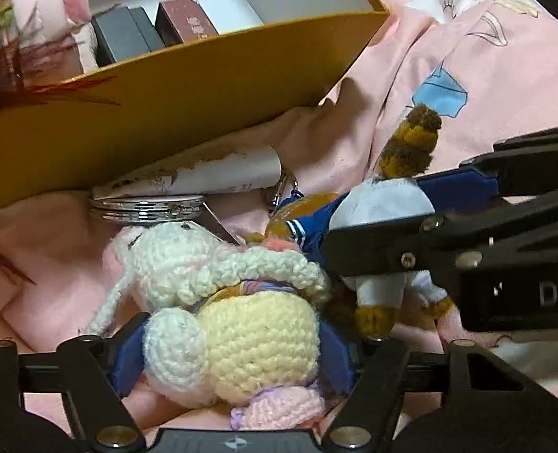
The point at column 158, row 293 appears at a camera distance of 14.6 centimetres.
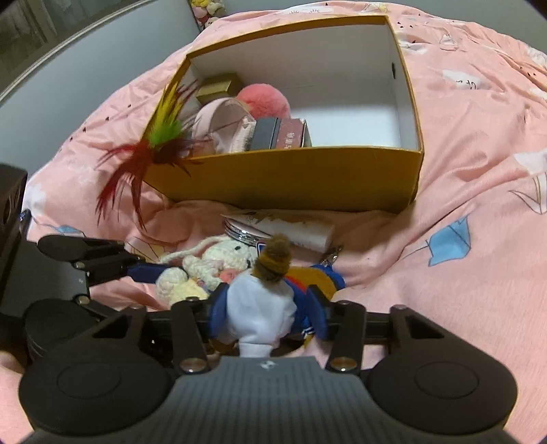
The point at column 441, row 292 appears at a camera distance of 11.6 centimetres.
